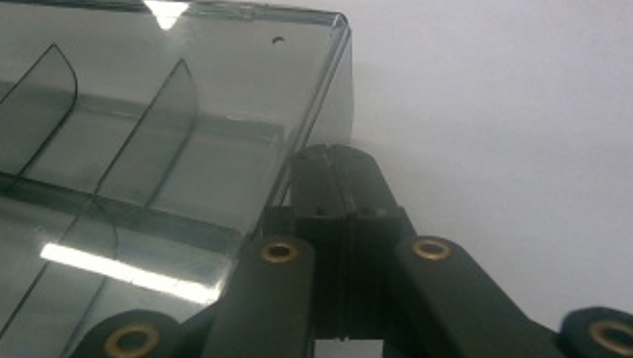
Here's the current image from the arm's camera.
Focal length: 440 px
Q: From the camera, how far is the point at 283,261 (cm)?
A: About 7.1 cm.
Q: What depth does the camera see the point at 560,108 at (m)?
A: About 0.155 m.
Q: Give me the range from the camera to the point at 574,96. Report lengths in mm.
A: About 158 mm.
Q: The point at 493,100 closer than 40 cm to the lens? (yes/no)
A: Yes.
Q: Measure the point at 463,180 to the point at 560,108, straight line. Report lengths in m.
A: About 0.046 m.
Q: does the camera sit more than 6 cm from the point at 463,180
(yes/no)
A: Yes.
